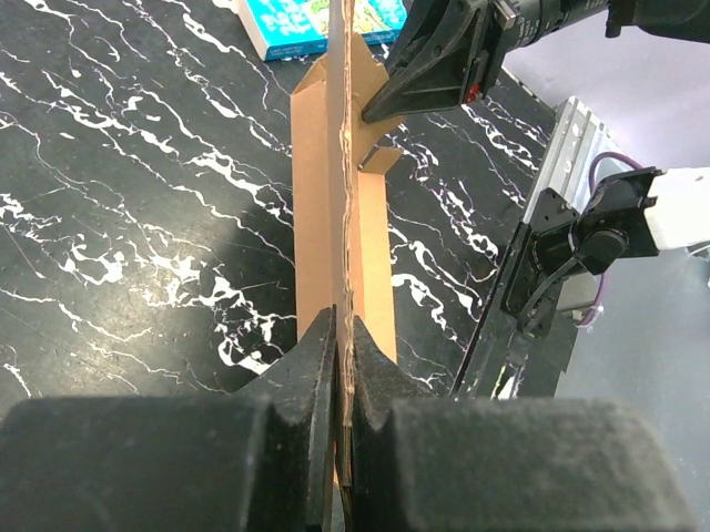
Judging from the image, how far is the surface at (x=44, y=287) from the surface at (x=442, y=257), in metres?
0.36 metres
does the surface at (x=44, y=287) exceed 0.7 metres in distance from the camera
No
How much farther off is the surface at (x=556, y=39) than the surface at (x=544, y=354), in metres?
0.10 metres
